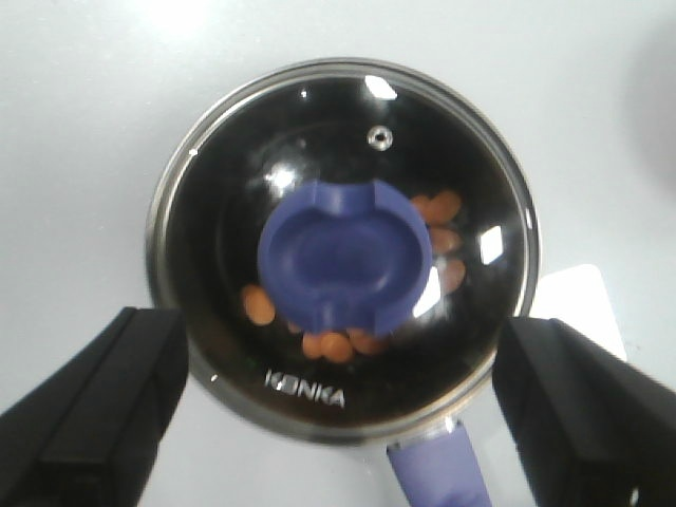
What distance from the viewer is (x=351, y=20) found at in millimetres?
306

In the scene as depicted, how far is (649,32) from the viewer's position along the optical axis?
1.013ft

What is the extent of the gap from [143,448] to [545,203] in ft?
0.914

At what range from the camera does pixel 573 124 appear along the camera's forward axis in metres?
0.309

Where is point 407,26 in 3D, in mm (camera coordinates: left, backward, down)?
(-40, -306, -120)

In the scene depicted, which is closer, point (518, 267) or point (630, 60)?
point (518, 267)

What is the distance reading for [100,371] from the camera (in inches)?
3.45

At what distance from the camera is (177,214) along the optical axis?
0.220 m

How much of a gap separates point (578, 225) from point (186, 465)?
274 mm

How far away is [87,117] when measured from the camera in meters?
0.306

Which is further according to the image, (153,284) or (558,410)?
(153,284)

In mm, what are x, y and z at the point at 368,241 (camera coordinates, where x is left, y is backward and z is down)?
(-10, -176, 3)

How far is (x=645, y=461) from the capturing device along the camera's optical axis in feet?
0.242

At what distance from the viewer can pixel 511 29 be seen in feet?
1.007

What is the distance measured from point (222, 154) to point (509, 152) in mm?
121

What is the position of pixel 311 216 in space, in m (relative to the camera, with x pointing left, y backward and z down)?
(0.009, -0.176, -0.005)

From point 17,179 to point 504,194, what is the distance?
0.272 metres

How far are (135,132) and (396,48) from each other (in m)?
0.161

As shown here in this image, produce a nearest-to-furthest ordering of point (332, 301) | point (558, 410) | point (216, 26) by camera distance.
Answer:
point (558, 410), point (332, 301), point (216, 26)

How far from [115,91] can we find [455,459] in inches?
10.54

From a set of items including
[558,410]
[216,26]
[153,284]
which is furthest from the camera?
[216,26]

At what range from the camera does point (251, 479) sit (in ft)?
1.033

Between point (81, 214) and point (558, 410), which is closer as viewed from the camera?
point (558, 410)
